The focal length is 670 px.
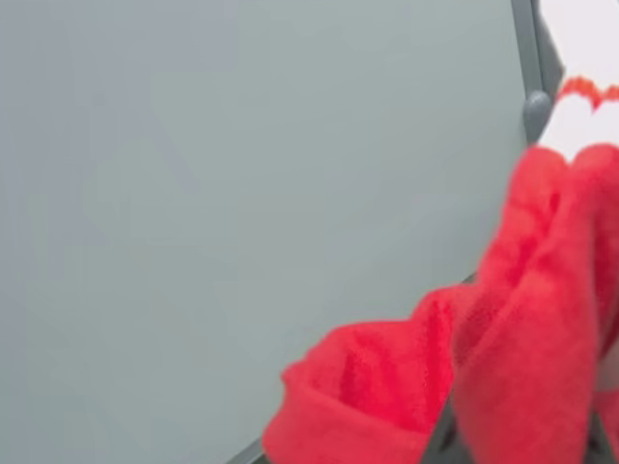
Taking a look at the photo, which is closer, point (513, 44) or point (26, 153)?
point (26, 153)

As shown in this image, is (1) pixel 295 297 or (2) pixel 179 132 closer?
(2) pixel 179 132

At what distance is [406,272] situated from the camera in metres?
0.683

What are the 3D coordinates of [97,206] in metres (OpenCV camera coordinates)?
(-0.140, -0.015, 0.513)

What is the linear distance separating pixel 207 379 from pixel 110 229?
15.3 cm

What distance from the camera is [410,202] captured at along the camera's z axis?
661 mm

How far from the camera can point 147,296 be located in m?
0.549

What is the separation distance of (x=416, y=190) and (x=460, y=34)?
0.501 feet

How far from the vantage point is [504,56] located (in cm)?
67.2

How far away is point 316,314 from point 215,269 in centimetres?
11.3

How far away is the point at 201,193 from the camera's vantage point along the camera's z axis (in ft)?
1.798

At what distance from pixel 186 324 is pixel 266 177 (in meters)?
0.136

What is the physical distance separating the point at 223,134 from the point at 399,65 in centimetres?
17.4

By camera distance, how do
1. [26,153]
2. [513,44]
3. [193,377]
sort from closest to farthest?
[26,153], [193,377], [513,44]

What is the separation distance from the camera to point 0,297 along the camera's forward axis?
497 mm

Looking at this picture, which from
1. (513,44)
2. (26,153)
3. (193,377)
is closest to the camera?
(26,153)

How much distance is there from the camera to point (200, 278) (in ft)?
1.862

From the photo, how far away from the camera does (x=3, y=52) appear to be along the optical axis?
18.19 inches

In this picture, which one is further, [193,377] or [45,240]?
[193,377]

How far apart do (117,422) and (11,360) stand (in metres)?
0.096

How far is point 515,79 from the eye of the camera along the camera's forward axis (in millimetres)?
688

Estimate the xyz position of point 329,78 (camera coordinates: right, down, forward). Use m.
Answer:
(0.020, -0.126, 0.577)

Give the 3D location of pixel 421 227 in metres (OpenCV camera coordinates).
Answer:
(0.113, -0.007, 0.675)
